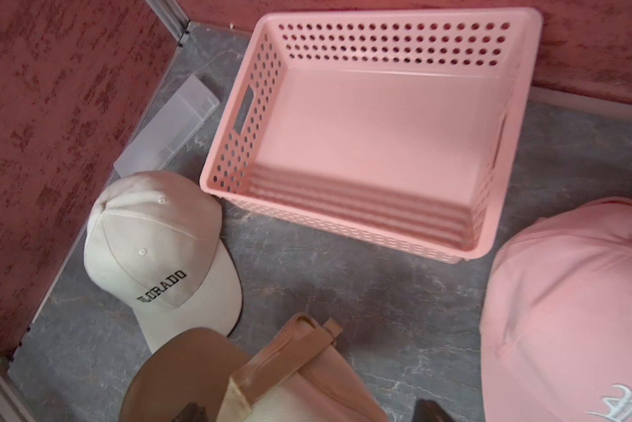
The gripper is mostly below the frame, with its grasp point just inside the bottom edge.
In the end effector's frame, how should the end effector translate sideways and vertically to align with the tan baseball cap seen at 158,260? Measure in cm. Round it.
left: 19 cm, down: 9 cm
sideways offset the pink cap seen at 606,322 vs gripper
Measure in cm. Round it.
right: 22 cm
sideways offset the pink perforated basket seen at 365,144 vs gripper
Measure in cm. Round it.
right: 8 cm
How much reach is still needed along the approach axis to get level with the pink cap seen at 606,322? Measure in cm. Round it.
roughly 11 cm
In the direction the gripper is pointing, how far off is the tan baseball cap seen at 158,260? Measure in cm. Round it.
roughly 26 cm
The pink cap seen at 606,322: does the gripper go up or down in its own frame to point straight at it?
down
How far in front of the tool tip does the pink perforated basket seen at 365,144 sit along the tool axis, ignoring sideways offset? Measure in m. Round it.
roughly 0.37 m
